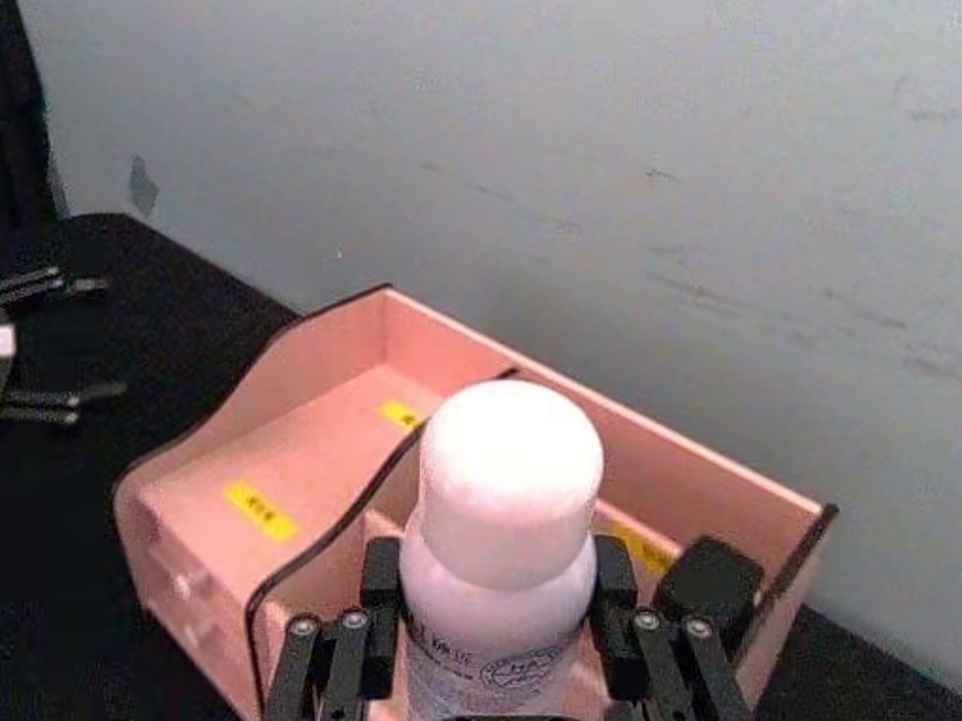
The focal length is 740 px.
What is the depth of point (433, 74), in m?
0.487
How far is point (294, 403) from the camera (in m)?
0.436
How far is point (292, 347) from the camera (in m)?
0.418
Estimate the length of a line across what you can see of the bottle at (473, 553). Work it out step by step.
Real size ≈ 3.8 cm
Endpoints: (402, 548), (595, 563)
Size in the image = √((595 − 402)² + (563 − 548)²) = 194 px
